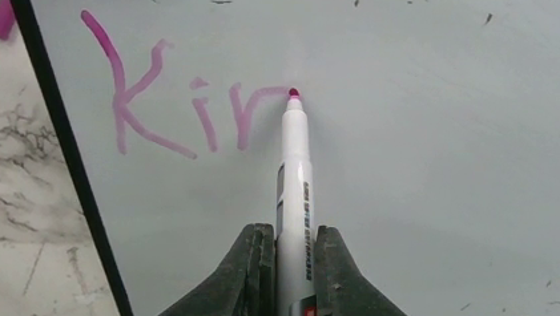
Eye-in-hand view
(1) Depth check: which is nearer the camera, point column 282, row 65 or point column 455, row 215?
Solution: point column 282, row 65
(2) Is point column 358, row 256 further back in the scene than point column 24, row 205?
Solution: no
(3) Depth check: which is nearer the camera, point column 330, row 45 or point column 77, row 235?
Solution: point column 330, row 45
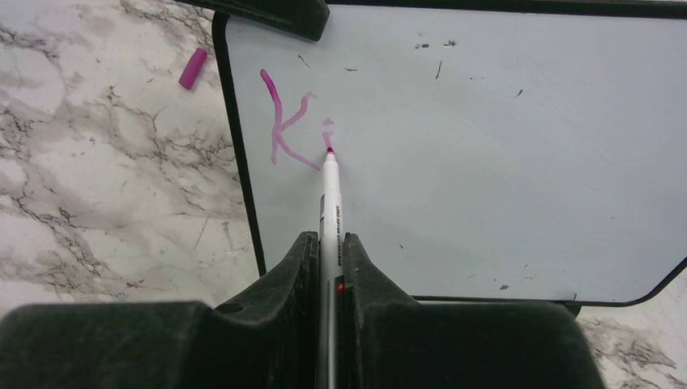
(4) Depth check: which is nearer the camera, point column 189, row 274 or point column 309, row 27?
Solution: point column 309, row 27
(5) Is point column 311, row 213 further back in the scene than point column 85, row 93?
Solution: no
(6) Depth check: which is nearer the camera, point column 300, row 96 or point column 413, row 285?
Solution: point column 300, row 96
